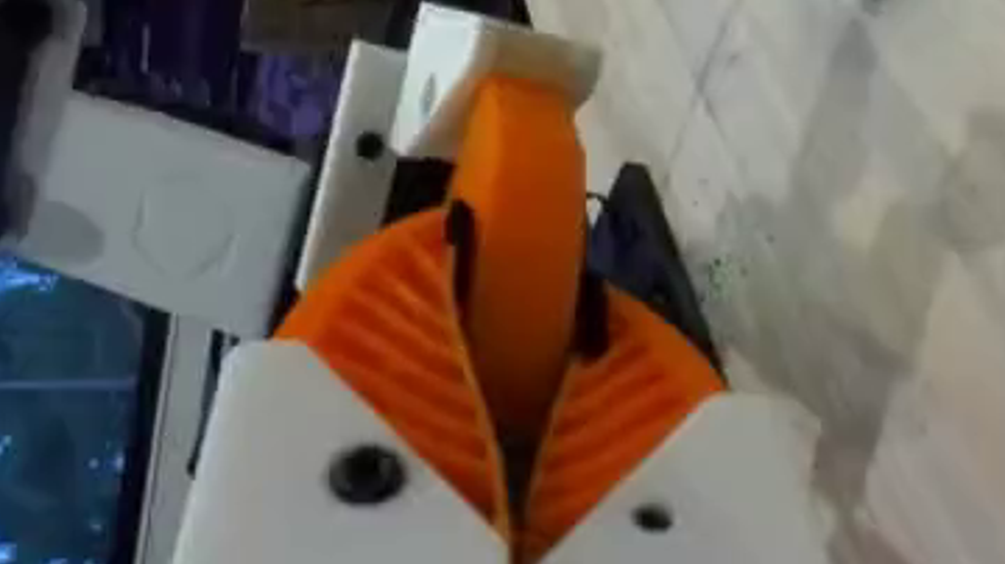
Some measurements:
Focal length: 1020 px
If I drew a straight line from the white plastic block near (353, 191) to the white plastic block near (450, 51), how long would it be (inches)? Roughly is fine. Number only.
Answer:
4
